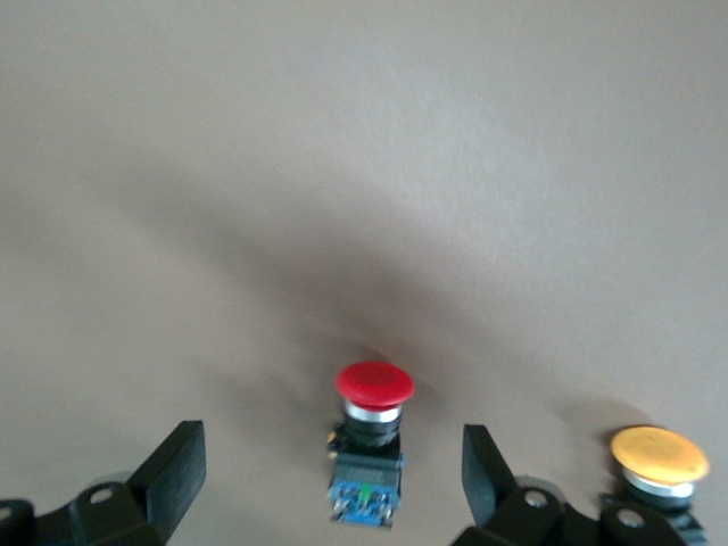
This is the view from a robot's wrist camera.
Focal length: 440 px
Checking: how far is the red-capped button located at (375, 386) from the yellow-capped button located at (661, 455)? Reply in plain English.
Close to 0.144 m.
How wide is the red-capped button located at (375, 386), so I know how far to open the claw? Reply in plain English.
About 0.037 m, judging by the image.
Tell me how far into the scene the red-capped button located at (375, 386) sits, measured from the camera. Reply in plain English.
Its depth is about 0.218 m.
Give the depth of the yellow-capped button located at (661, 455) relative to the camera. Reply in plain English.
The camera is 0.213 m from the yellow-capped button located at (661, 455).
